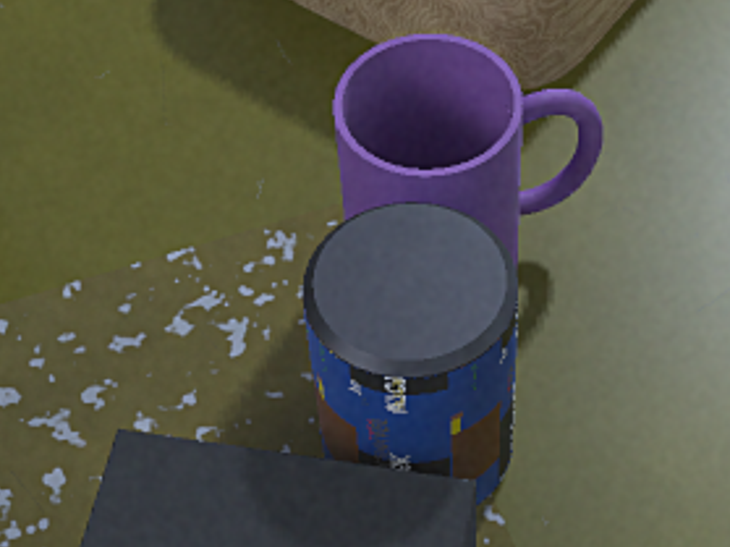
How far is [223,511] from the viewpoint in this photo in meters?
0.61

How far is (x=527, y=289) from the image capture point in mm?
737

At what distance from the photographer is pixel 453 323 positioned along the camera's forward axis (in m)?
0.59

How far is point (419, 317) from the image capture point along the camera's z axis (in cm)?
59.6

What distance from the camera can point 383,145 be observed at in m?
0.73

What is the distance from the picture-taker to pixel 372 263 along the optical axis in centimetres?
61.1
